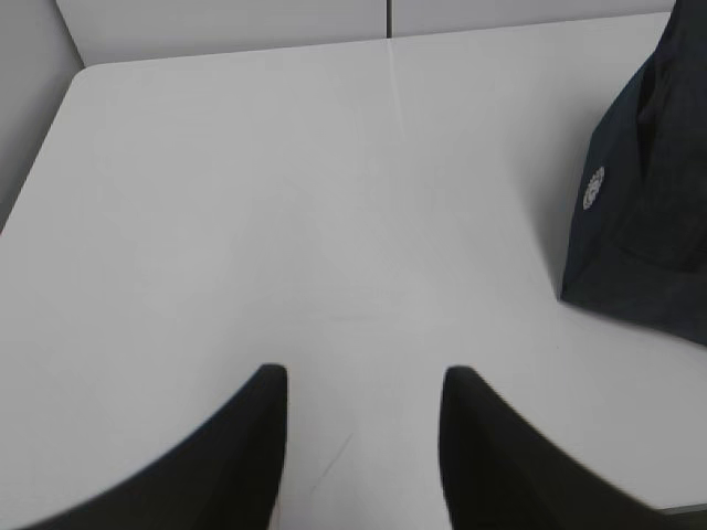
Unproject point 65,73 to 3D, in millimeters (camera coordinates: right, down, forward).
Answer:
(-361, -219, 688)

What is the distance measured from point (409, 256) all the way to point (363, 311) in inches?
2.58

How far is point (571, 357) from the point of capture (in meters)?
0.376

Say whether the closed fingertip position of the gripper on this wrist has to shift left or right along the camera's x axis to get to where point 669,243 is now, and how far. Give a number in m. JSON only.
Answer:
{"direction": "right", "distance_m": 0.176}

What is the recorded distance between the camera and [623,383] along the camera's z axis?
0.361 m

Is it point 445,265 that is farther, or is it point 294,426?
point 445,265

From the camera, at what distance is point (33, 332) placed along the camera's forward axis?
1.363ft

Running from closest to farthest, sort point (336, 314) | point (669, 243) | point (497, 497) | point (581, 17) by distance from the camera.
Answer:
point (497, 497)
point (669, 243)
point (336, 314)
point (581, 17)

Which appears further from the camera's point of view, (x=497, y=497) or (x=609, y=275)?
(x=609, y=275)

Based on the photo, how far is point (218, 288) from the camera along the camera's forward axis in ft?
1.423

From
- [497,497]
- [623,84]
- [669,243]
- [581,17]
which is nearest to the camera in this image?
[497,497]

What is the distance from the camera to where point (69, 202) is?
1.687 ft

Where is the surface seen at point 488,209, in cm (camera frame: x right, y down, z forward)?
(11.9, -3.3, 47.6)

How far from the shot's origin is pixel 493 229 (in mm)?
460

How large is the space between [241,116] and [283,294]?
255 millimetres

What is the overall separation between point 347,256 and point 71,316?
0.220 meters

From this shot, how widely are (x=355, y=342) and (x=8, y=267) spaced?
0.305m

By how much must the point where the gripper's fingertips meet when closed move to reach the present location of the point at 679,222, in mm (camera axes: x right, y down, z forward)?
(174, -49, 177)

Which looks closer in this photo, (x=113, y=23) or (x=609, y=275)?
(x=609, y=275)

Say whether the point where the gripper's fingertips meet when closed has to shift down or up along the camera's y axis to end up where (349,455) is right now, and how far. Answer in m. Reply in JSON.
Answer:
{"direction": "down", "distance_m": 0.094}

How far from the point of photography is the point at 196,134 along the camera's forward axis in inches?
22.72

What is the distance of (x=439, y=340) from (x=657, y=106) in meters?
0.200

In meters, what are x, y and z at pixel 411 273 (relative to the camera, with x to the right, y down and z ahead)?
(0.047, 0.021, 0.434)

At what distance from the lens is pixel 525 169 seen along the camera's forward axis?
1.668ft

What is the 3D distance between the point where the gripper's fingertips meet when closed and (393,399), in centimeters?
25.3

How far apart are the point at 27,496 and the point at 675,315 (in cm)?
42.4

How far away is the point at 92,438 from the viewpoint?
13.99 inches
